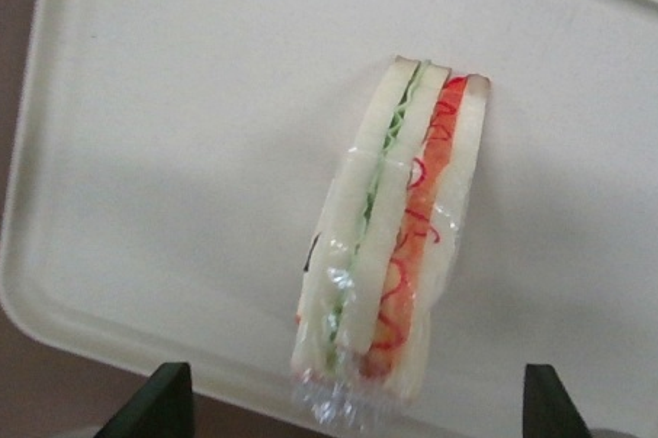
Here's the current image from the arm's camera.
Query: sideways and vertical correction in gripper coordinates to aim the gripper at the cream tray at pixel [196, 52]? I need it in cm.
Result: Move the gripper 8.3 centimeters left and 9.9 centimeters up.
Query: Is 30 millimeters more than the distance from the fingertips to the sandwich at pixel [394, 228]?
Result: no
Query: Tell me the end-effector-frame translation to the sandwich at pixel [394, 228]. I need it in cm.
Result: The TCP reaches the sandwich at pixel [394, 228] after a tool-frame translation of 0.9 centimeters right, 3.4 centimeters up and 3.9 centimeters forward.
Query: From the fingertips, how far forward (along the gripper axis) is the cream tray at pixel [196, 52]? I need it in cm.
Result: Around 11.2 centimeters forward.
